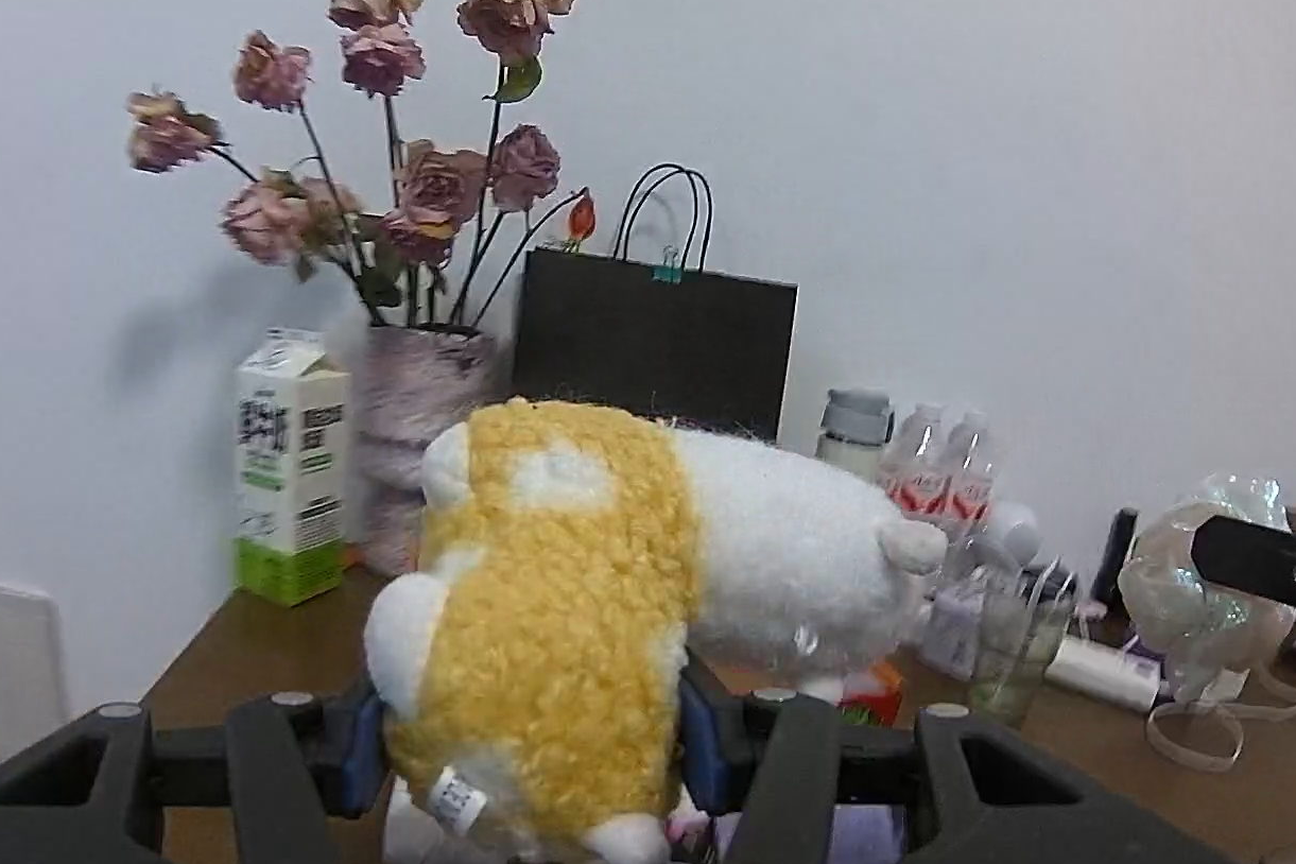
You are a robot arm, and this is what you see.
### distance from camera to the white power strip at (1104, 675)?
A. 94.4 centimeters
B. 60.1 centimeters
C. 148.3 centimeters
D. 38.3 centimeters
B. 60.1 centimeters

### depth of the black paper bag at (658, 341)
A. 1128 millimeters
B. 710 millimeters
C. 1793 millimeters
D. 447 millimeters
B. 710 millimeters

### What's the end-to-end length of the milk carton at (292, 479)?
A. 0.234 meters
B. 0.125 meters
A. 0.234 meters

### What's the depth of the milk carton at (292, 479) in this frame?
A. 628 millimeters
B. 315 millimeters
A. 628 millimeters

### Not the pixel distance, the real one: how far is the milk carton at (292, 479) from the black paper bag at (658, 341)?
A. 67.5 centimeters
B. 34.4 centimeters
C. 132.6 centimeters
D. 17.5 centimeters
B. 34.4 centimeters

